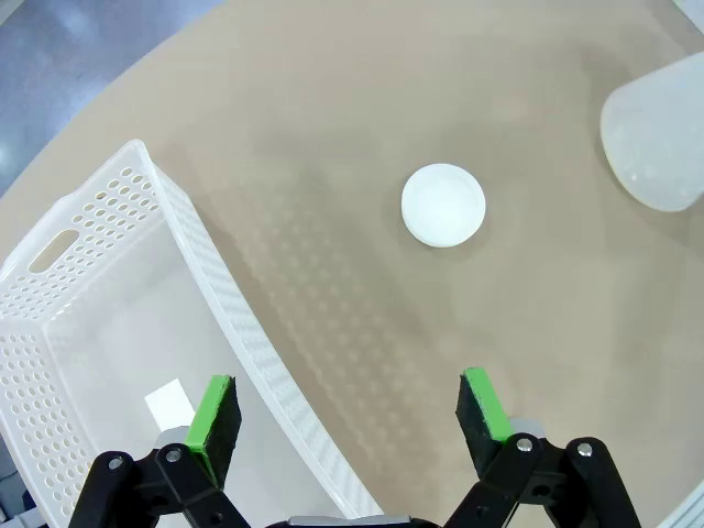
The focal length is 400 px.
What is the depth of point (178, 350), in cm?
25.9
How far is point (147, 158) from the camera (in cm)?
20.0
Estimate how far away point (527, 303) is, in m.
0.241
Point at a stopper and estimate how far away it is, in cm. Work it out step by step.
Position in the image: (442, 206)
Endpoints: (400, 205), (485, 205)
Size in the image = 485 - 400 = 85 px
True size ~ 5.5 cm
Depth = focal length * true size / size in the image = 400 * 5.5 / 85 = 25.9 cm
